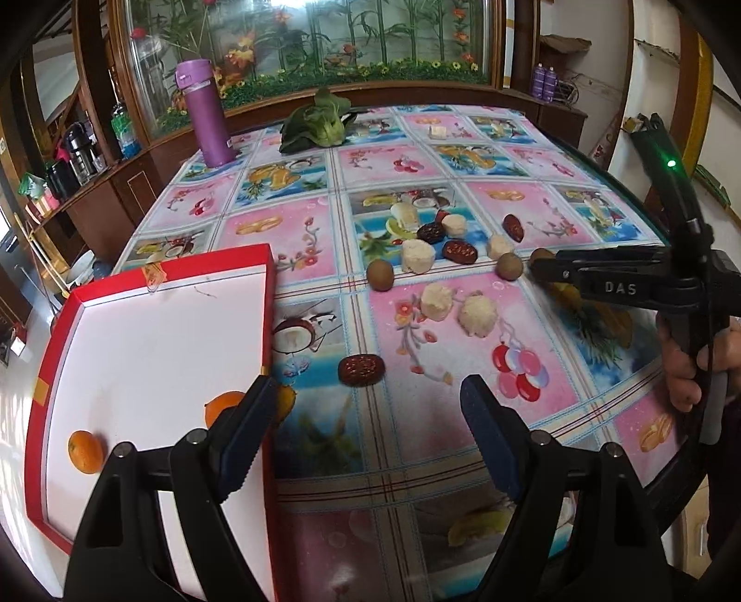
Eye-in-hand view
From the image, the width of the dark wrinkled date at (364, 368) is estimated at 19mm.
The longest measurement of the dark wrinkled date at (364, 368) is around 27mm.
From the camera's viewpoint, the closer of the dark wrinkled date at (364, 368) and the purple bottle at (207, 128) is the dark wrinkled date.
